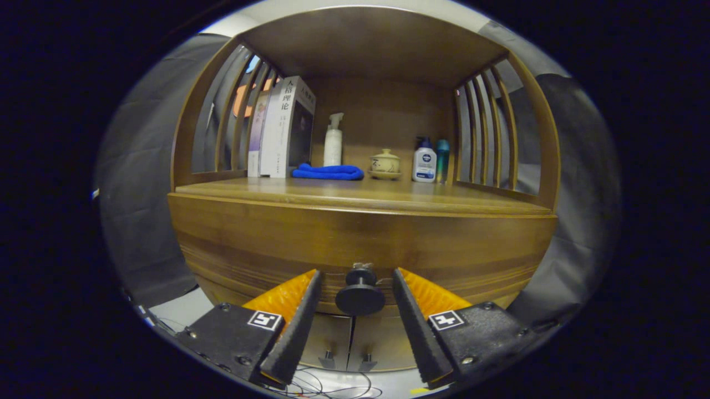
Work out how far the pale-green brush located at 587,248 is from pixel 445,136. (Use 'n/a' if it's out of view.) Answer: n/a
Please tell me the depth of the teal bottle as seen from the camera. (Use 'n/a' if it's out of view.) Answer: 18.0 inches
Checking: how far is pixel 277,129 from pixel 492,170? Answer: 18.4 inches
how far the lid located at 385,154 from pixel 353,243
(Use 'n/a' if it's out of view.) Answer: 13.4 inches
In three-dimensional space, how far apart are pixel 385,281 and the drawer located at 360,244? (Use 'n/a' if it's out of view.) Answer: 1.9 inches
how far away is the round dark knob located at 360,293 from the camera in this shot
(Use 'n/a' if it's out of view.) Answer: 4.3 inches
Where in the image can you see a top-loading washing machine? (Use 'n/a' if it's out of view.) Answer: n/a
